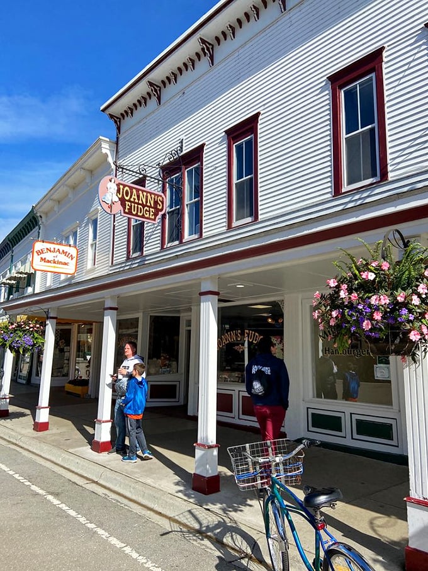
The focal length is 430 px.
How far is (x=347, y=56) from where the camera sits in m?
6.32

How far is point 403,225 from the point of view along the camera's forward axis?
4.25m

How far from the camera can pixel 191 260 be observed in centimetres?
686

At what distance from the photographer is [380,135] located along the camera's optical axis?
5.66 meters

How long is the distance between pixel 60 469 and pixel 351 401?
17.4 ft

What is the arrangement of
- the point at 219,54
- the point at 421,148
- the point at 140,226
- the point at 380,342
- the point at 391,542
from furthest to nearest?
the point at 140,226 > the point at 219,54 > the point at 421,148 > the point at 391,542 > the point at 380,342

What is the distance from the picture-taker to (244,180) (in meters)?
7.70

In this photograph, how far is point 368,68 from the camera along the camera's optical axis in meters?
5.96

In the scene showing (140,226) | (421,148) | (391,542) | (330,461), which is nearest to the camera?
(391,542)

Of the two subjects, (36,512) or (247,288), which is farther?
(247,288)

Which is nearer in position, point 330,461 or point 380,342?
point 380,342

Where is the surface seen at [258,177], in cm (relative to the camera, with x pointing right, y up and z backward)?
(75, 183, -732)

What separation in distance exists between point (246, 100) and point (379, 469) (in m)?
6.61

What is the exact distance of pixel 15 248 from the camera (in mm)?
23062

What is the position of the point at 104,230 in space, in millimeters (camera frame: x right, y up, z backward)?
(-2972, 1499, -11703)

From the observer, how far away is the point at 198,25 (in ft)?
28.3

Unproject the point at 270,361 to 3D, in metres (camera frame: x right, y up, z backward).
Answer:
(0.78, -1.04, -5.94)

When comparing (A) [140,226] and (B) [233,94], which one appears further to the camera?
(A) [140,226]

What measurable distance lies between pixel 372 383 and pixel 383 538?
337 cm

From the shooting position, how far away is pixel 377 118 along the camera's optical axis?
5.78 meters

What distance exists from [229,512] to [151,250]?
587 cm

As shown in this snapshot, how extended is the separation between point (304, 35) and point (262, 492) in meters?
6.76

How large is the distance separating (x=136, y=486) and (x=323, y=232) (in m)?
4.35
